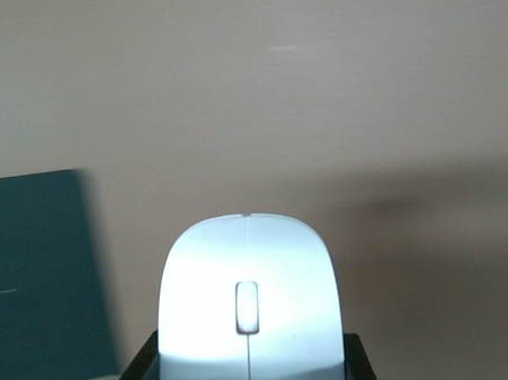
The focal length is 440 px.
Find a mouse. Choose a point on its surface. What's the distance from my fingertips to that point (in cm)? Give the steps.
Where the fingertips would meet: at (255, 353), depth ≈ 16.4 cm
Mouse: at (250, 326), depth ≈ 13.7 cm
Forward = object depth − fingertip depth = 13.7 − 16.4 = -2.7 cm
Right of the fingertips ≈ 0.0 cm
Down from the fingertips ≈ -1.9 cm
Straight-line distance = √(forward² + right² + down²) = √((-2.7)² + 0.0² + (-1.9)²) = 3.3 cm
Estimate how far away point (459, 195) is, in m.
0.286
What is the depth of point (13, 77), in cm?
33.2
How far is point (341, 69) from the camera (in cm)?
28.6
